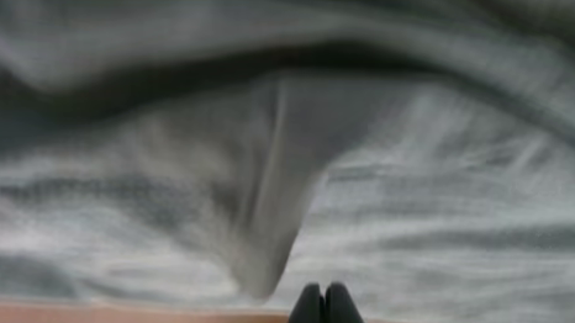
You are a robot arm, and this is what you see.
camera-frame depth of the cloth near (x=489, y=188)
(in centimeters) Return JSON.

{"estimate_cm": 9.5}

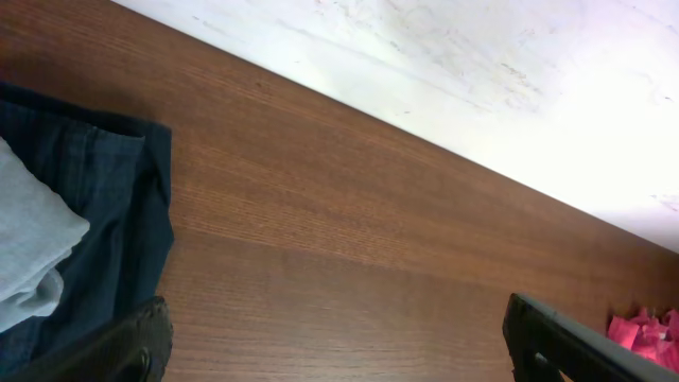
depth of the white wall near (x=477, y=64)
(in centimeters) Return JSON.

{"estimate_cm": 24.6}

